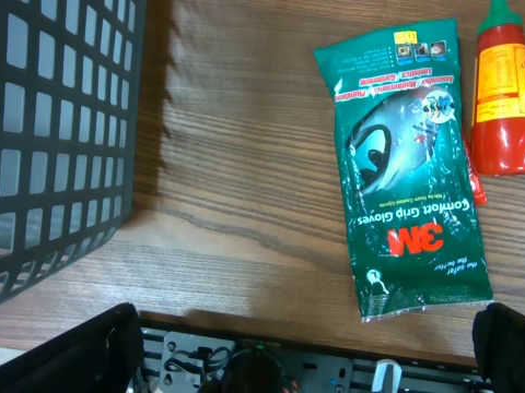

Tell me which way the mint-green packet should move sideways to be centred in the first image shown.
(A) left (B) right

A

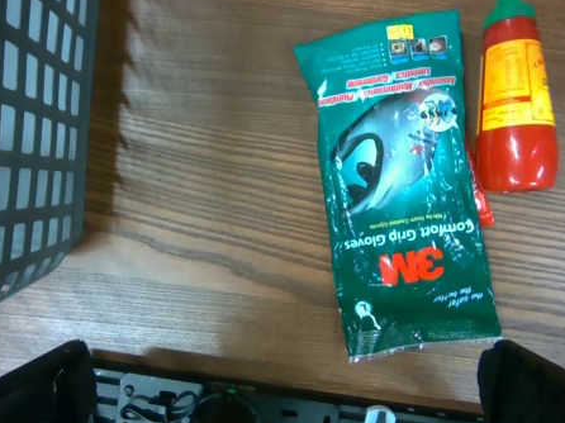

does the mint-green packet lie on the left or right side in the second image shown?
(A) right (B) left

A

